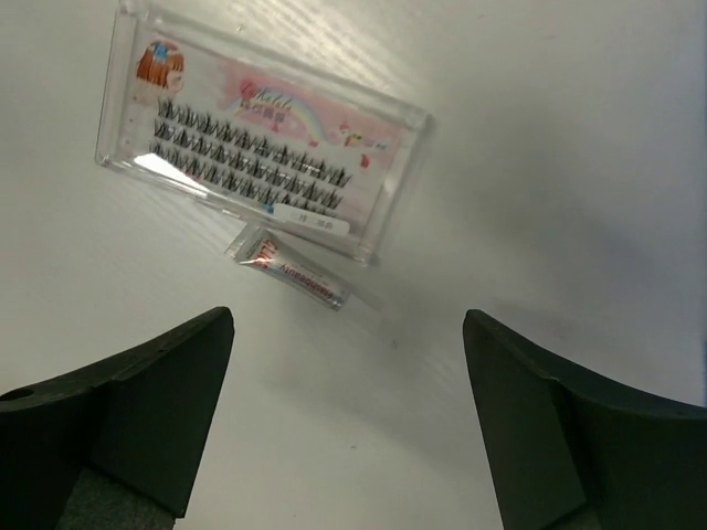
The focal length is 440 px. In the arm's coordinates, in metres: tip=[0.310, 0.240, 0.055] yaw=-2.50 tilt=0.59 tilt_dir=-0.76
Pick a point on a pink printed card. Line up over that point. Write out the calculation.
Pink printed card: pixel (273, 140)
Spot straight below the gripper: (360, 280)
Error right in the picture ≈ -0.033 m
Error up in the picture ≈ 0.057 m
Picture right, in the arm's axes = (cos(yaw), sin(yaw)) = (cos(-2.50), sin(-2.50)) = (-0.801, -0.598)
Picture up, in the arm's axes = (-sin(yaw), cos(yaw)) = (0.598, -0.801)
Move = error right × picture right + error up × picture up = -0.033 × (-0.801, -0.598) + 0.057 × (0.598, -0.801) = (0.061, -0.026) m
New position = tip + move = (0.310, 0.240) + (0.061, -0.026) = (0.371, 0.214) m
Length of the move = √(0.061² + (-0.026)²) = 0.066 m
Lined up before the move (within 0.02 m)? 0.066 ≥ 0.02, so no
